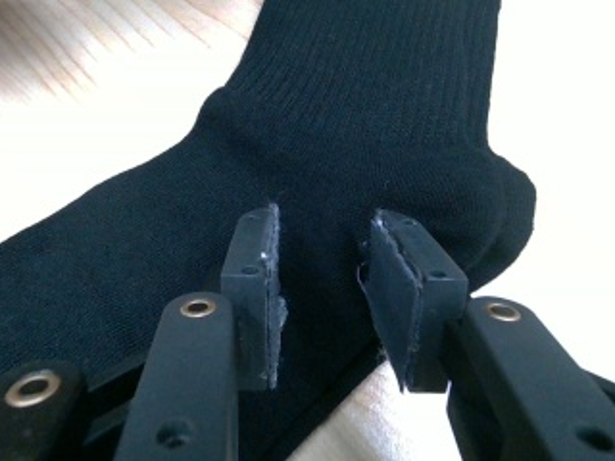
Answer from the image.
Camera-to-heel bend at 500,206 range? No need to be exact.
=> 0.11 m.
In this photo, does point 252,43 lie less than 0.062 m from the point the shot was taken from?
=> No.
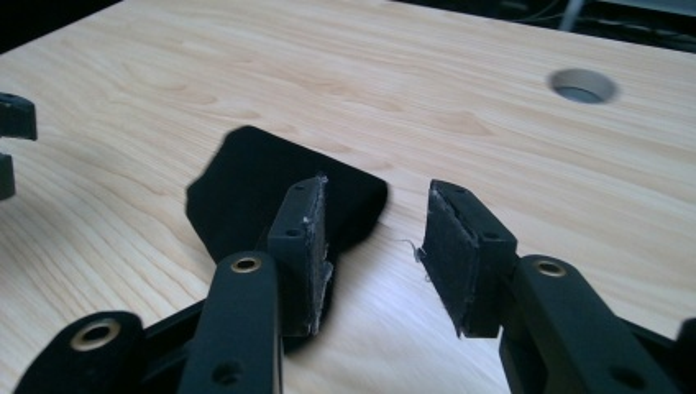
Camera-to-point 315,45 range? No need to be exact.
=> 0.35 m.
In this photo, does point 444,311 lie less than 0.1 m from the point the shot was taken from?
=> No.
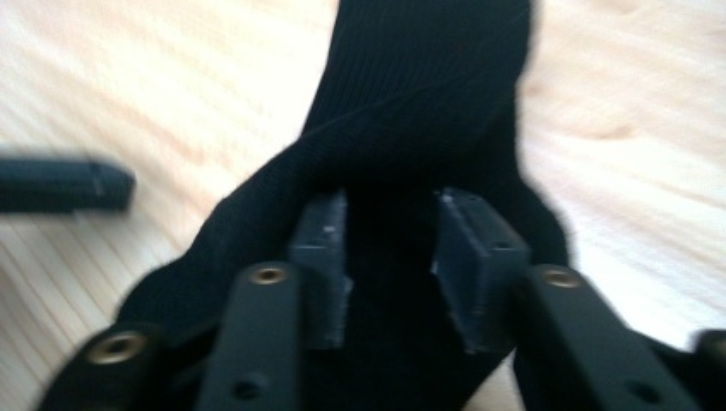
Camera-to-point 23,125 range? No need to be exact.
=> 0.15 m.
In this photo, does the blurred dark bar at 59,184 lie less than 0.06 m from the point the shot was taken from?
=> No.
